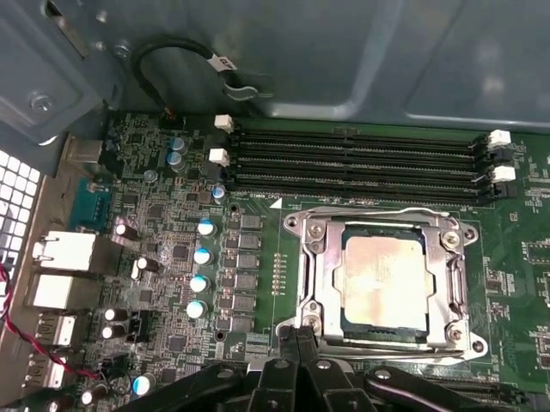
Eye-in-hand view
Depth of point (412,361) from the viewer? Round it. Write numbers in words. sixteen centimetres
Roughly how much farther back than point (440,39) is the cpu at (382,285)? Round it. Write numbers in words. three centimetres
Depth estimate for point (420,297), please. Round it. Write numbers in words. sixteen centimetres
